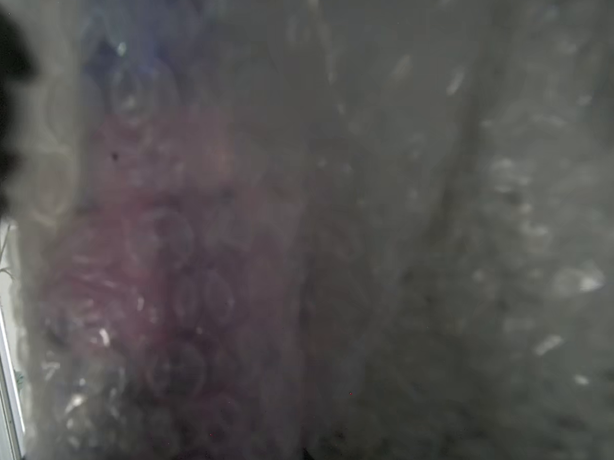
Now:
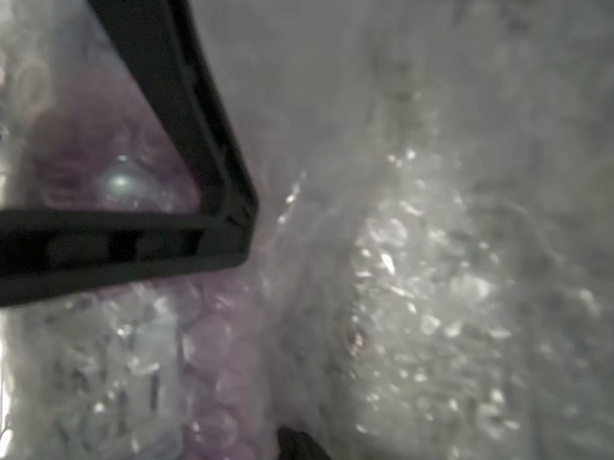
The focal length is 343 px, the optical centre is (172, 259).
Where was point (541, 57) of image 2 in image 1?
out of view
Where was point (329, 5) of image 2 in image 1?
[418, 96]
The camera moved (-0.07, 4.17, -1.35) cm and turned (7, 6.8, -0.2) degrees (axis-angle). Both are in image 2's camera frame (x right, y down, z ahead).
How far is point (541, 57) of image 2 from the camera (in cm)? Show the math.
Match in image 1: out of view, so can't triangulate
Depth by eye ≈ 7.3 cm
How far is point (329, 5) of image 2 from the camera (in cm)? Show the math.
Match in image 1: (418, 96)
Lens distortion: small, but non-square pixels can throw off triangulation
Depth by eye ≈ 9.1 cm
